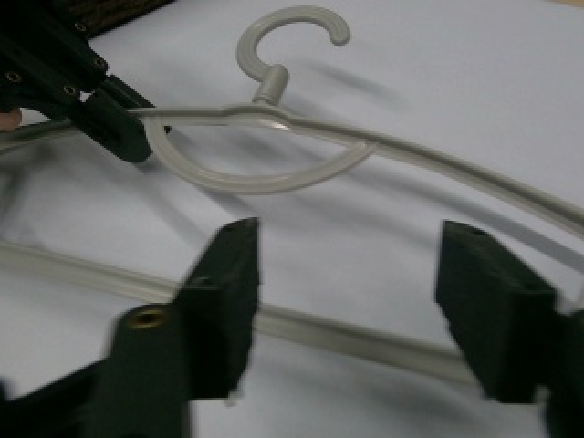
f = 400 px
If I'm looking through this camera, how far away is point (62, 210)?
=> 225 mm, roughly.
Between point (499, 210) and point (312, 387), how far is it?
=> Just about 123 mm.
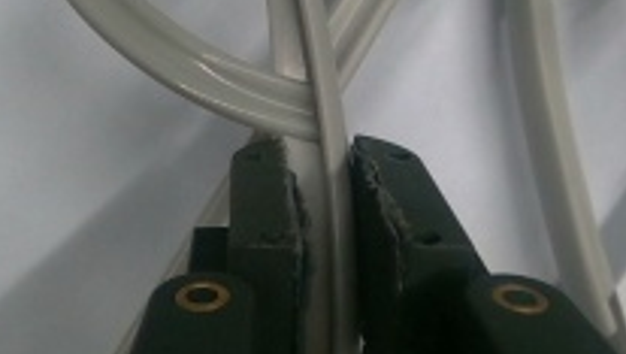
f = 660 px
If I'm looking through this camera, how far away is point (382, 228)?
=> 83 mm, roughly.
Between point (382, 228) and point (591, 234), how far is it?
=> Just about 78 mm.
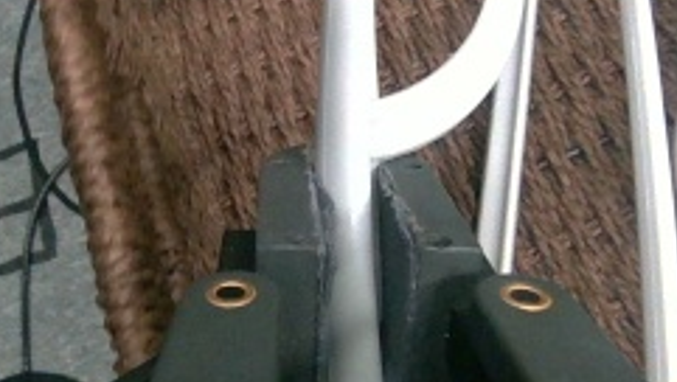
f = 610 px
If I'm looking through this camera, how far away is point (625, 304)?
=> 206 mm, roughly.
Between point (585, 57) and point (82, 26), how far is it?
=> Just about 185 mm.
